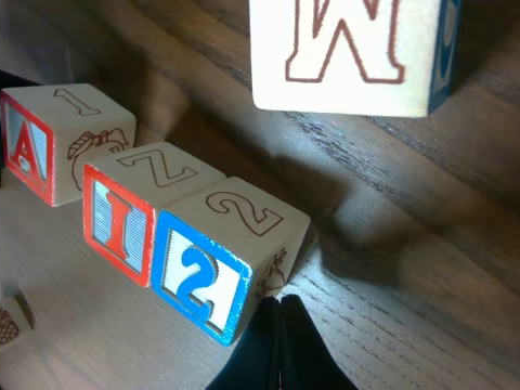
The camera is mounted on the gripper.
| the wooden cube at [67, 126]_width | 4.2 cm |
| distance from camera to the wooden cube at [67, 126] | 10.6 cm |
